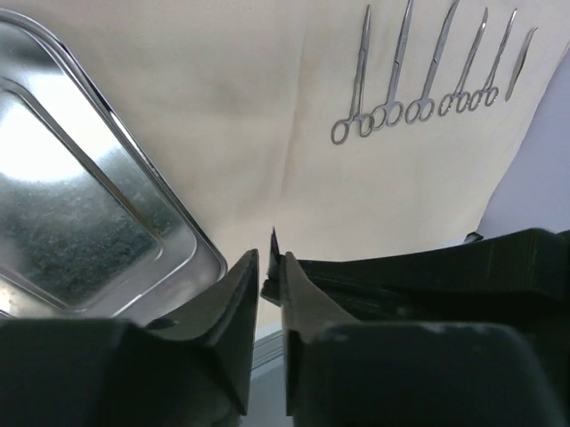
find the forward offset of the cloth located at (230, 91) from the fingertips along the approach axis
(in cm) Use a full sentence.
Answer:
Ignoring sideways offset, the cloth located at (230, 91) is ahead of the fingertips along the tool axis by 16.3 cm.
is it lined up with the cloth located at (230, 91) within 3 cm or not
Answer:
No
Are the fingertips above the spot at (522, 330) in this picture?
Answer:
Yes.
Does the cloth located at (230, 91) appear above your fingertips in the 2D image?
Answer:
Yes.
